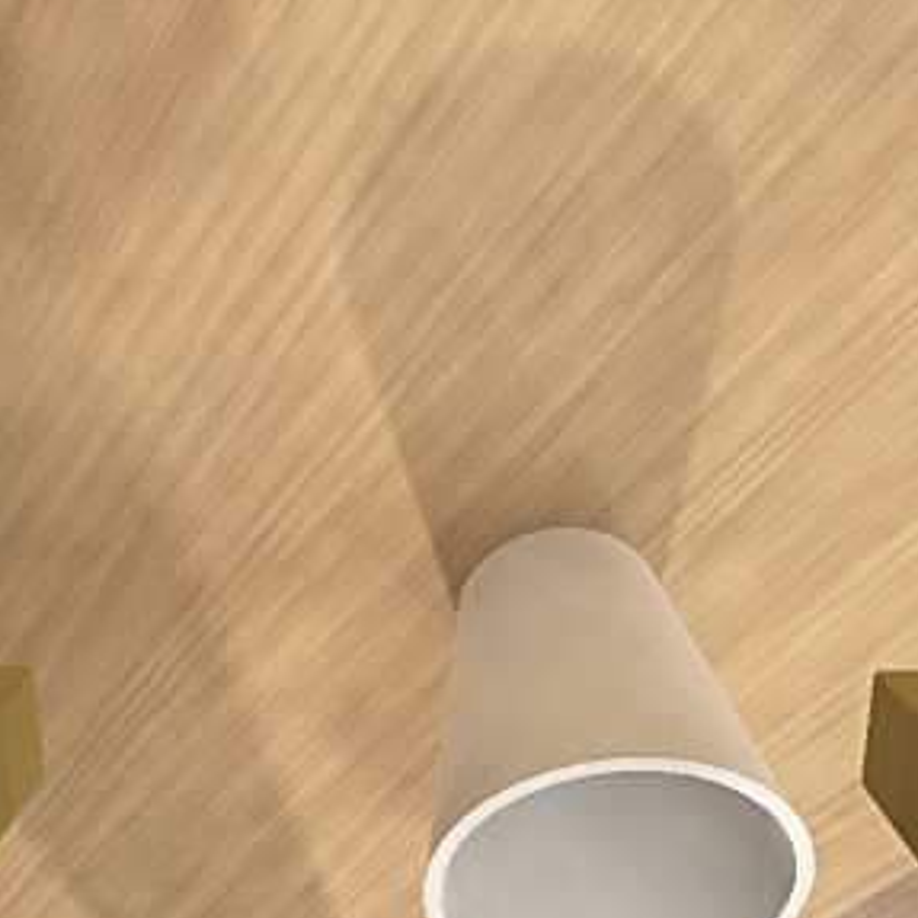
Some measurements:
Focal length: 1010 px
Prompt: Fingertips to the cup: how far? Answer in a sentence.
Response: The gap is 109 mm.

